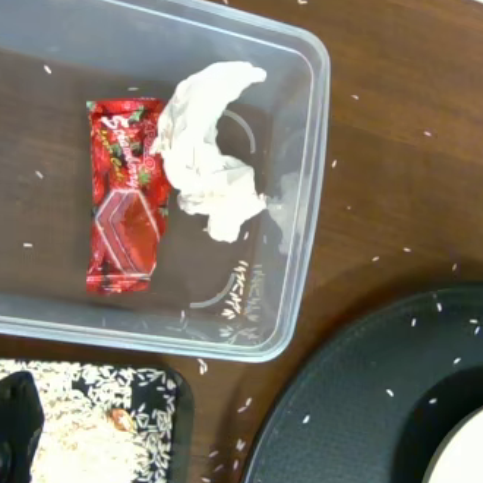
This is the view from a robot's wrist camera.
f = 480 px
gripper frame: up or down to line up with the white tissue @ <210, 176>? Shift down.
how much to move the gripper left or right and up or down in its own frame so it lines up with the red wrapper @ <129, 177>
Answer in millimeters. You'd move 99 mm left and 40 mm down.
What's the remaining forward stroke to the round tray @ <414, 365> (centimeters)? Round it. Approx. 21 cm.
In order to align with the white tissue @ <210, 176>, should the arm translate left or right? Left, no doubt.
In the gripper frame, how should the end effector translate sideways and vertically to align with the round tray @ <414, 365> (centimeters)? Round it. The gripper should go 11 cm right and 18 cm down.
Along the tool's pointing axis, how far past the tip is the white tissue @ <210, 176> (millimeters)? Around 236 mm to go.
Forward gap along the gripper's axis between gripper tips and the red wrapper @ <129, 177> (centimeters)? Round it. I'd say 24 cm.
